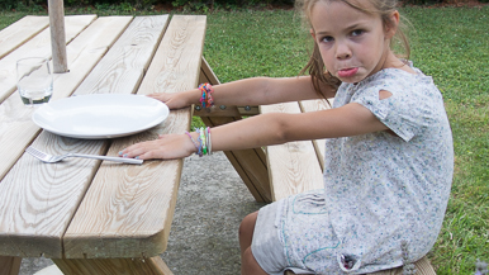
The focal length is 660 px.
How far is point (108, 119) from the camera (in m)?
1.896
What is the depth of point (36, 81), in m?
2.016
